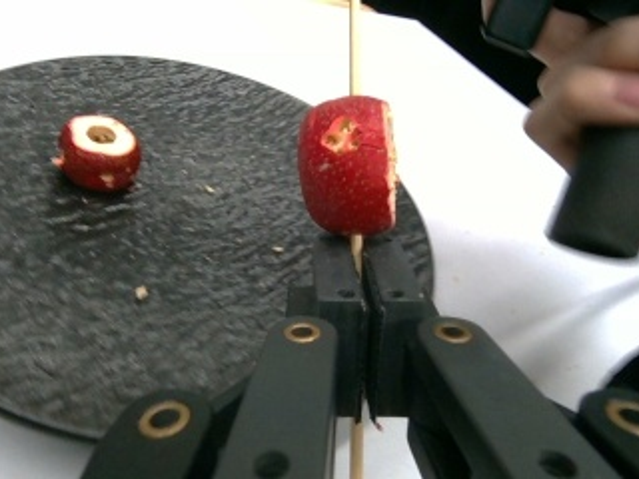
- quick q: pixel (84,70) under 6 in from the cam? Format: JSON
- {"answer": false}
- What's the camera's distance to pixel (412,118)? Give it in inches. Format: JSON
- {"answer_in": 13.7}
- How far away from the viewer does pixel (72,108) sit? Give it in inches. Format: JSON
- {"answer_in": 7.6}
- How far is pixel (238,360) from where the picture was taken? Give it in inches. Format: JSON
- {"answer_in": 5.5}
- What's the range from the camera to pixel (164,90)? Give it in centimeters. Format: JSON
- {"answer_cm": 22.6}
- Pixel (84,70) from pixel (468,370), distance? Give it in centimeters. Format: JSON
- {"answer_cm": 22.4}
